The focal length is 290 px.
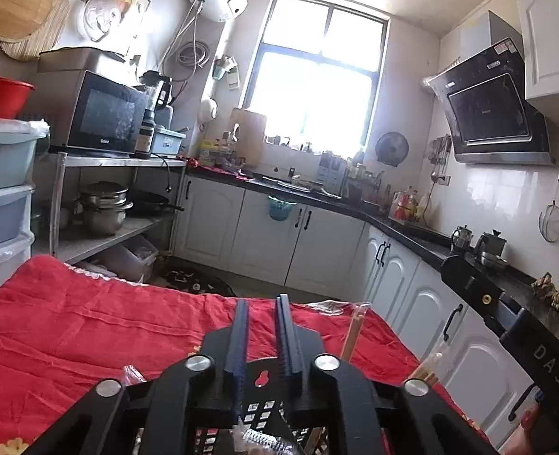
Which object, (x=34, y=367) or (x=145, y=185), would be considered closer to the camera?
(x=34, y=367)

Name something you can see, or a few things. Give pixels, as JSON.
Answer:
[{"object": "plastic-wrapped utensil pack", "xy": [265, 446]}]

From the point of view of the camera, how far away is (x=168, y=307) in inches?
19.10

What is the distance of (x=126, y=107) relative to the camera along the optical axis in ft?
3.036

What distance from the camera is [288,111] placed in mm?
2385

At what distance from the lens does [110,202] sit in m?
1.055

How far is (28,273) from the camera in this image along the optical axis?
383mm

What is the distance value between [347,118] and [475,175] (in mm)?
1235

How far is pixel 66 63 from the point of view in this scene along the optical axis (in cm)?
65.8

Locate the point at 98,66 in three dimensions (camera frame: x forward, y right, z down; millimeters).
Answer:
(708, -580, -544)

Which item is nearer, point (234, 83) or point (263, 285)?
point (263, 285)

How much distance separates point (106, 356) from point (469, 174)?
2040mm

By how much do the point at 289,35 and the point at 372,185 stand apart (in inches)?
62.20

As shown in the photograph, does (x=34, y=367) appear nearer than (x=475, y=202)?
Yes

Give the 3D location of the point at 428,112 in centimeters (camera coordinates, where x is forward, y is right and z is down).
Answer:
(224.2, 136.8, -104.5)

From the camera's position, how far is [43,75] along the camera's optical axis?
0.653 meters

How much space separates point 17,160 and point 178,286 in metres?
1.335

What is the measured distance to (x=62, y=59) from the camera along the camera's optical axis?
25.84 inches
